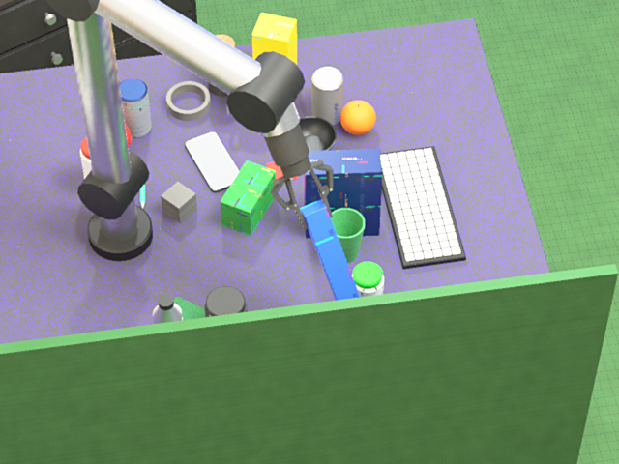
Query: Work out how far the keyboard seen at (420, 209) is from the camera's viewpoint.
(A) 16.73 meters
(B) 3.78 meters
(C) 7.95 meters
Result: B
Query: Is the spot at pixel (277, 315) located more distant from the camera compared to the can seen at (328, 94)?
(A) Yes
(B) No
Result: B
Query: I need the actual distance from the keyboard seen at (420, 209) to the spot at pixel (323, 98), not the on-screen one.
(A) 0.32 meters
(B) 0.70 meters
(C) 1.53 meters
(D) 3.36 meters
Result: A
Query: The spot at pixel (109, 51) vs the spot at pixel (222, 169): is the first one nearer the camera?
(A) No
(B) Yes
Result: B
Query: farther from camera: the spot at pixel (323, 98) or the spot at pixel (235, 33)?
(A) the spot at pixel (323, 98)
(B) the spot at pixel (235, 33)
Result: B
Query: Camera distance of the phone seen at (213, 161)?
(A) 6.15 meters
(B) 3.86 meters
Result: B
